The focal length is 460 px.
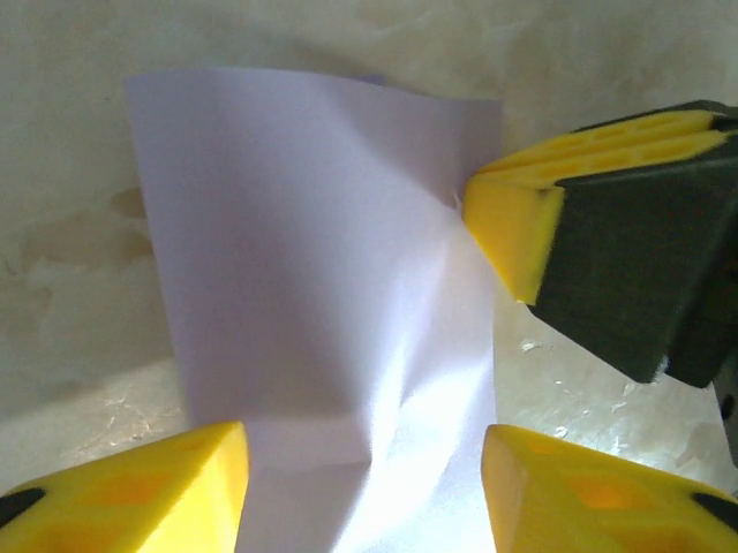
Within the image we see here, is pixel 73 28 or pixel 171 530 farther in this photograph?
pixel 73 28

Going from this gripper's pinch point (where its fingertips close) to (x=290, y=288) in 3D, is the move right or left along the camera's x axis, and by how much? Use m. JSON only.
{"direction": "left", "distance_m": 0.019}

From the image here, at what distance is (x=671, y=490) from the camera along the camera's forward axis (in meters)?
0.065

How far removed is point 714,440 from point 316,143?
0.316 meters

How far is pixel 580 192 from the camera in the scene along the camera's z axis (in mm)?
101

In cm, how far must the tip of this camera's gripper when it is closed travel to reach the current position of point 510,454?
3.0

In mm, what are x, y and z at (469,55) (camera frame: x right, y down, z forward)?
(32, -66, 133)

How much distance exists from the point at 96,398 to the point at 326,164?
0.262 ft

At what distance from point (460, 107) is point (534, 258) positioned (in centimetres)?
5.3

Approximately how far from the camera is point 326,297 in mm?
122

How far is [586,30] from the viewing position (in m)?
0.151

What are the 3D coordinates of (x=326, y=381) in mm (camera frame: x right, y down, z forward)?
(-10, 28, 127)

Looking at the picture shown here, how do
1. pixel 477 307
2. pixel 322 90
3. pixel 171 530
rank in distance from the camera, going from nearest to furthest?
1. pixel 171 530
2. pixel 322 90
3. pixel 477 307

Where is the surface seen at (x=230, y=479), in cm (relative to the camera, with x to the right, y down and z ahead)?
(-2.4, 3.7, 8.3)

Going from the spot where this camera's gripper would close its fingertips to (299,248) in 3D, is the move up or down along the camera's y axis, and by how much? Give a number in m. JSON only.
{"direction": "up", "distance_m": 0.042}

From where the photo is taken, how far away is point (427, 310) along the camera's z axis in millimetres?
144

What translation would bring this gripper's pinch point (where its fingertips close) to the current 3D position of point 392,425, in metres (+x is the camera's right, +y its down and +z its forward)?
(0.009, 0.013, 0.053)

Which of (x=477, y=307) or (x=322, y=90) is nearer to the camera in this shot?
(x=322, y=90)

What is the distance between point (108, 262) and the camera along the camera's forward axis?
10.2cm

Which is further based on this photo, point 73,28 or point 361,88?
point 361,88

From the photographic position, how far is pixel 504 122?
144 millimetres

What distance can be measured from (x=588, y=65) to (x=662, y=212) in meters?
0.086

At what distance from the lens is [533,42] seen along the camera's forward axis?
0.465 feet

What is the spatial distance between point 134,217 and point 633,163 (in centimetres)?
11.6

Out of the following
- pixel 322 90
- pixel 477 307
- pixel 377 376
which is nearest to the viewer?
pixel 322 90

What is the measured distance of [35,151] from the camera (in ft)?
0.299

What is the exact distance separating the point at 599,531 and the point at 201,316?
90 mm
